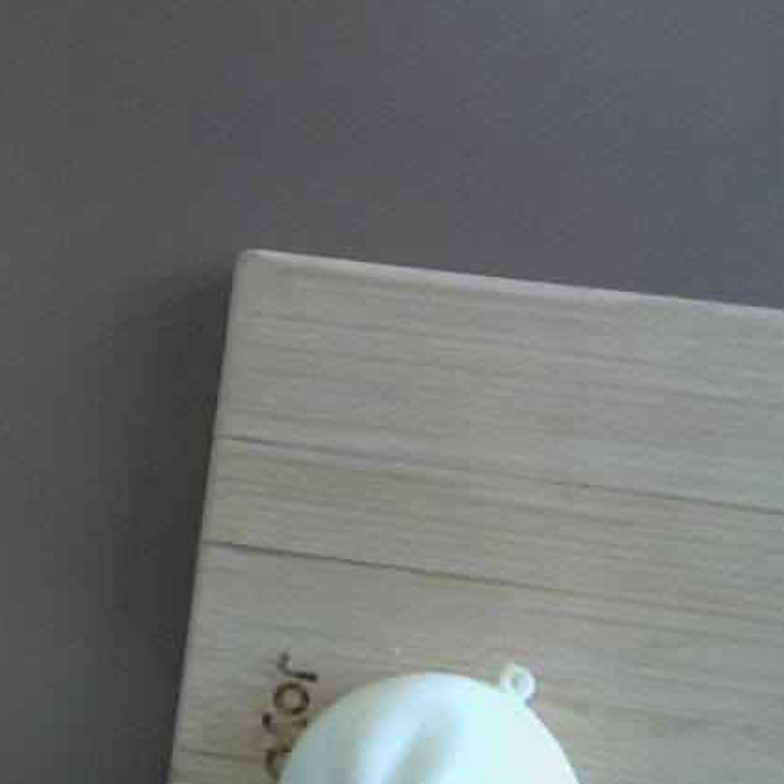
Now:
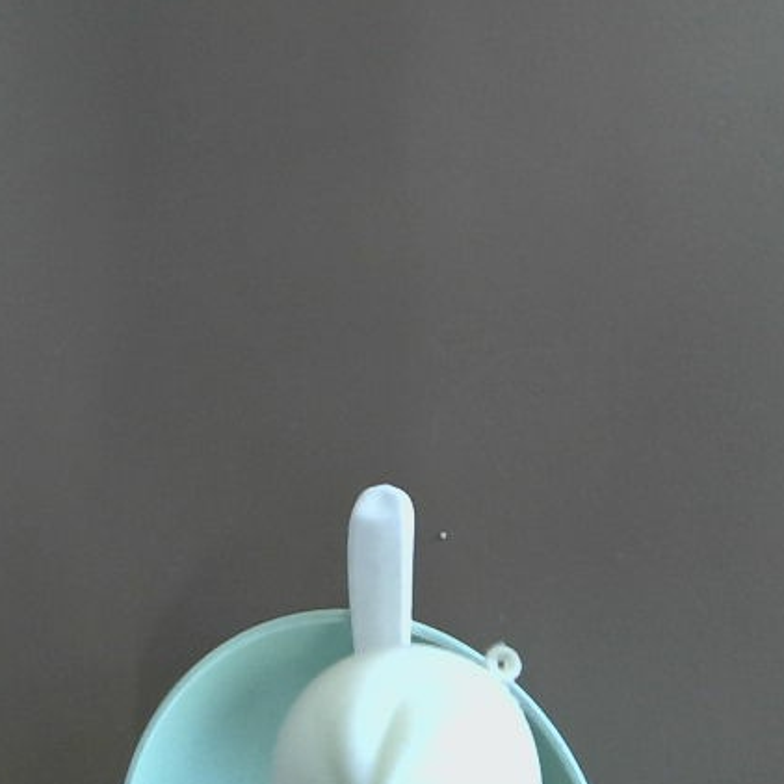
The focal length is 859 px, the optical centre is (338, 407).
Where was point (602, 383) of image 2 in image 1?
out of view
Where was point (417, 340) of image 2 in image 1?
out of view
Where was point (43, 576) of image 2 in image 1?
out of view
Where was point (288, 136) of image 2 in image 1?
out of view
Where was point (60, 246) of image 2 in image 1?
out of view
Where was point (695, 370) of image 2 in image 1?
out of view
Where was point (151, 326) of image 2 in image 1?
out of view
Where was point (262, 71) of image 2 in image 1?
out of view
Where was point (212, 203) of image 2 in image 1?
out of view
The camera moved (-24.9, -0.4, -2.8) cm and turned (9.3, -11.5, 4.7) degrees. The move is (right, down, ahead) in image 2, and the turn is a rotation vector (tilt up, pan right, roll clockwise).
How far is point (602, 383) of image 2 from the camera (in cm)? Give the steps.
Same point in image 1: out of view, so can't triangulate
Estimated depth ≈ 28.1 cm
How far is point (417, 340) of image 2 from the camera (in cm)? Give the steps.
Same point in image 1: out of view, so can't triangulate
Estimated depth ≈ 30.0 cm
